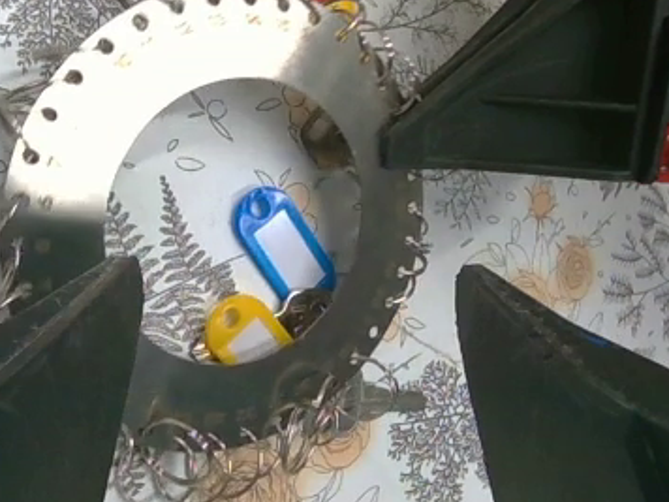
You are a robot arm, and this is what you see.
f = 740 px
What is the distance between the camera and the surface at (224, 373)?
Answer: Around 22.2 cm.
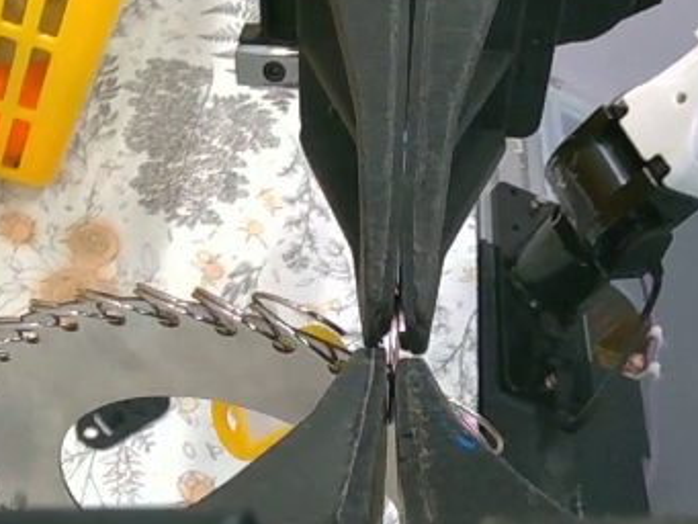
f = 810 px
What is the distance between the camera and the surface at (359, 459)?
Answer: Around 9.3 cm.
